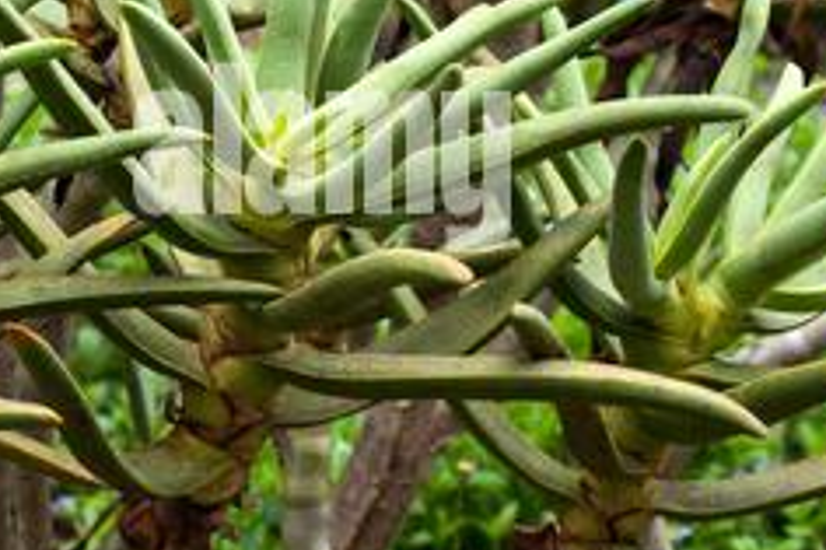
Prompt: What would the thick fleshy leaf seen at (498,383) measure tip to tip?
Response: approximately 0.27 m

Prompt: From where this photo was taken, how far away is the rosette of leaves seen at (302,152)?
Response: approximately 2.00 m

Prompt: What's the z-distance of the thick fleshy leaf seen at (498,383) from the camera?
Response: approximately 1.98 m

